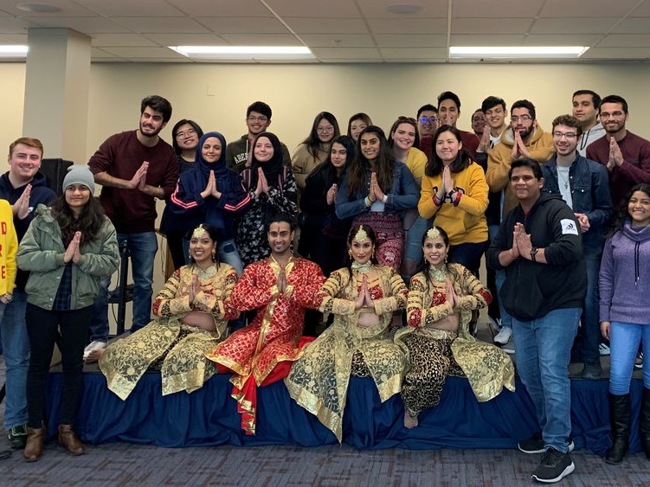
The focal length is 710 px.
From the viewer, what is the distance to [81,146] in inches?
272

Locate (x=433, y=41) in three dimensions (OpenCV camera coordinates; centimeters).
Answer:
(101, -188, 658)

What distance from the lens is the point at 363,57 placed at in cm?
739

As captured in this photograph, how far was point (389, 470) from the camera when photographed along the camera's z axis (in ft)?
11.3

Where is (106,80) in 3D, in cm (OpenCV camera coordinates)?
(-246, -184, 795)

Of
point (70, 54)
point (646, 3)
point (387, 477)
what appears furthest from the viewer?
point (70, 54)

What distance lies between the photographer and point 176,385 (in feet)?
12.4

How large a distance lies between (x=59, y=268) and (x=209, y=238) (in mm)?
872

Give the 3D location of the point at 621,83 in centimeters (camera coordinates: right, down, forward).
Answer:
(311, -168, 737)

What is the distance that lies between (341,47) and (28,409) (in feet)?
15.2

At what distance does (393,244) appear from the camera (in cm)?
422

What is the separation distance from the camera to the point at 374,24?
5.98 m

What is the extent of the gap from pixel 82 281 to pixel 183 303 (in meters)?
0.63

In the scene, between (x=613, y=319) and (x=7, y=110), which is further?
(x=7, y=110)

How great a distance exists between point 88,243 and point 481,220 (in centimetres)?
223

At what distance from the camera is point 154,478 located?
3.34m

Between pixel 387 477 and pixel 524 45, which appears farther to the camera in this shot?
pixel 524 45

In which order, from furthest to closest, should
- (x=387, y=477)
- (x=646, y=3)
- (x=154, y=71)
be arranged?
(x=154, y=71) > (x=646, y=3) > (x=387, y=477)

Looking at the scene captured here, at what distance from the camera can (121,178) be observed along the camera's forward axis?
14.8ft

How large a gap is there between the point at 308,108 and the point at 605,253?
4.80 metres

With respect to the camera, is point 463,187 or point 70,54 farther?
point 70,54

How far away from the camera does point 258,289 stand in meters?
3.97

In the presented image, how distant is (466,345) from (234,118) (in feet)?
15.8
